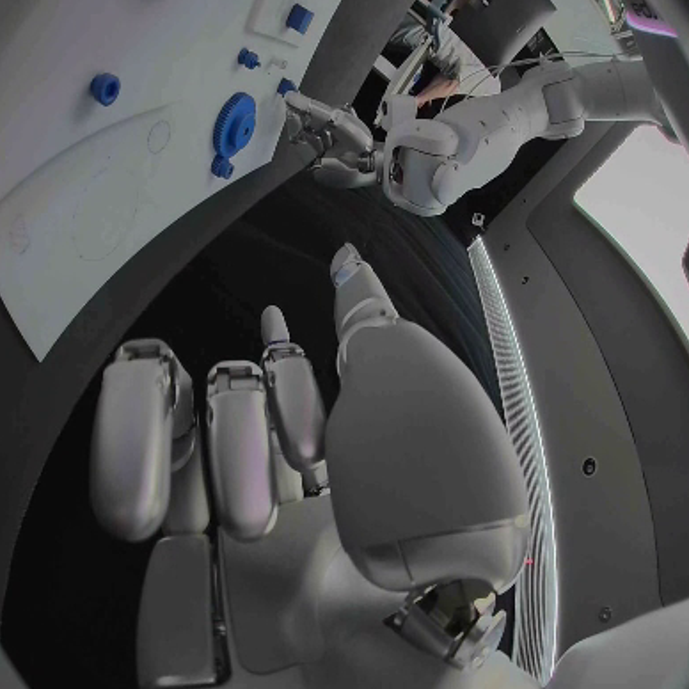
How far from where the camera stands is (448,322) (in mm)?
1419

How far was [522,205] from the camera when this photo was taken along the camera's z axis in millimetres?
2122

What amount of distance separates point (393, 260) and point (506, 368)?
104.8 centimetres

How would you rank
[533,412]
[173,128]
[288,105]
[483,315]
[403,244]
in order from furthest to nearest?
1. [483,315]
2. [403,244]
3. [533,412]
4. [288,105]
5. [173,128]

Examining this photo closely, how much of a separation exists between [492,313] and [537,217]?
3.271 ft

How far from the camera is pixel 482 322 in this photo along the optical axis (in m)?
1.838

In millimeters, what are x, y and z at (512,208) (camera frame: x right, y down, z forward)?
(1998, -1310, 2289)

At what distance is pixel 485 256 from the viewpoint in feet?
7.945

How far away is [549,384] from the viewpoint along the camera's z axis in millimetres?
1150

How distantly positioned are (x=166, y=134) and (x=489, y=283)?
262.6 cm

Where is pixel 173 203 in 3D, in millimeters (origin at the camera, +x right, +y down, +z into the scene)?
(-169, -114, 187)

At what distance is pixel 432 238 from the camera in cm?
205.5

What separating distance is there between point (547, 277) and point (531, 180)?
1.459 metres

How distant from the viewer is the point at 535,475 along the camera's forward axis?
96.1cm

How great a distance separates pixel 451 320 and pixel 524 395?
628 mm

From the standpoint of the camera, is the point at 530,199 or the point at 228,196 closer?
the point at 228,196

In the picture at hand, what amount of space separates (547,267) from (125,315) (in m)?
2.358

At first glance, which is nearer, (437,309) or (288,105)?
(288,105)

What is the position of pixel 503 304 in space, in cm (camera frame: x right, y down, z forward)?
(140.8, -29.3, 184.8)

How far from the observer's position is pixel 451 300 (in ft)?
5.290

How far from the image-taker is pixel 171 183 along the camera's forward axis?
16.9 centimetres

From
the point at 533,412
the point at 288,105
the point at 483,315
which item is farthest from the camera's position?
the point at 483,315
